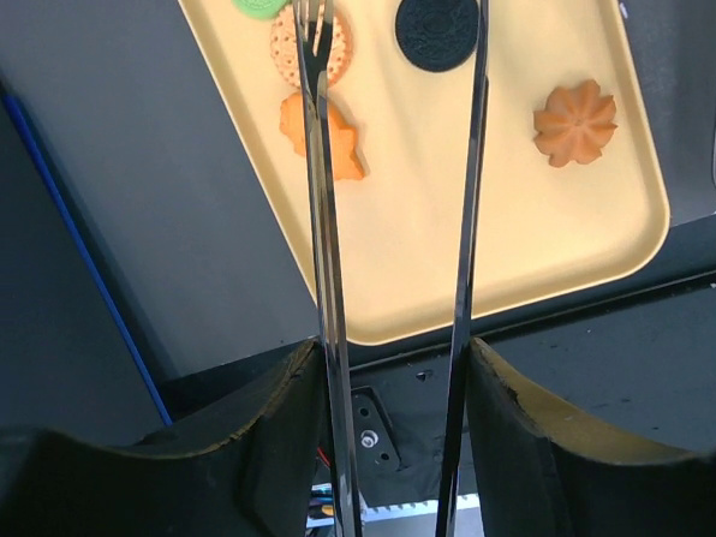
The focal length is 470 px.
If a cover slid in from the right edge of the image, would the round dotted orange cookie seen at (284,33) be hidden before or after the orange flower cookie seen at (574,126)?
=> after
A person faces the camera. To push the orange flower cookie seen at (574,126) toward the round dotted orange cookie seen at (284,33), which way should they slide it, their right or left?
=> right
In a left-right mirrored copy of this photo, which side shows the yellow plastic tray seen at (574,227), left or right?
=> left
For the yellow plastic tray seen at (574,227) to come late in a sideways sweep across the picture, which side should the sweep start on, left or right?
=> left
